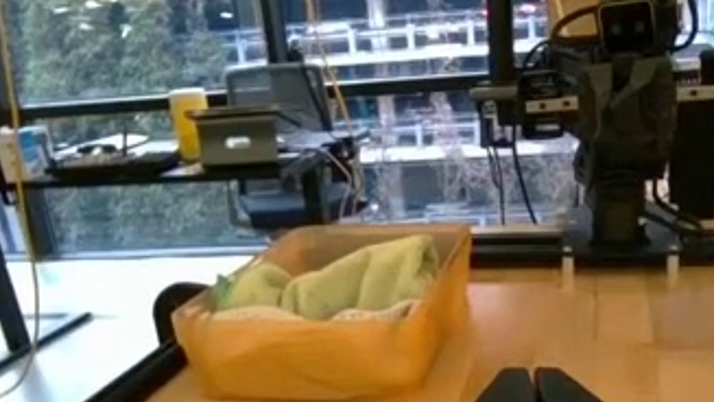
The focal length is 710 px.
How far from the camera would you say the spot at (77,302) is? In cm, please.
361.4 centimetres
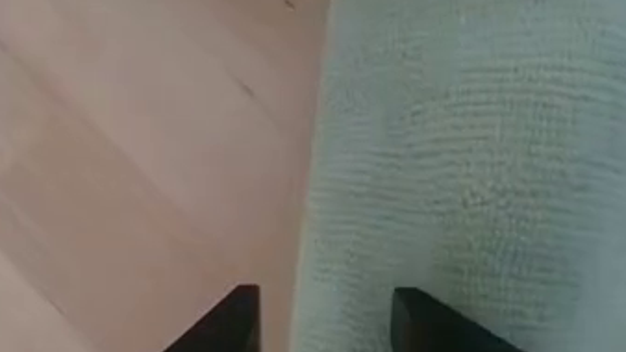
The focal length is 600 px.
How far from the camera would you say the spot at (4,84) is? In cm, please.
16.6 centimetres
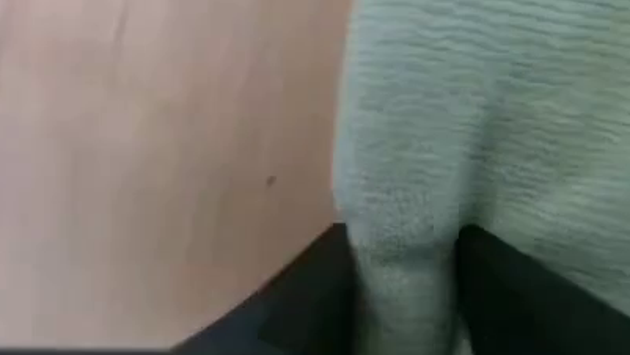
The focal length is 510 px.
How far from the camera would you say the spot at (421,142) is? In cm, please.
9.1 centimetres
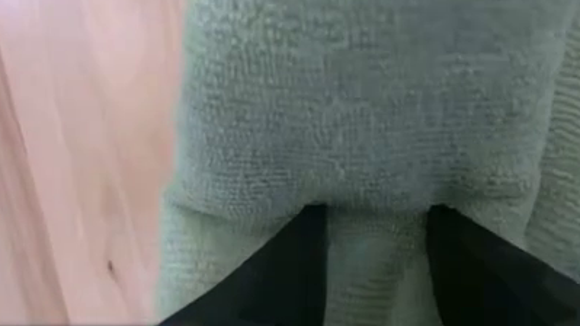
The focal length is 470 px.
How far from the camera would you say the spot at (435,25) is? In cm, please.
8.6 centimetres
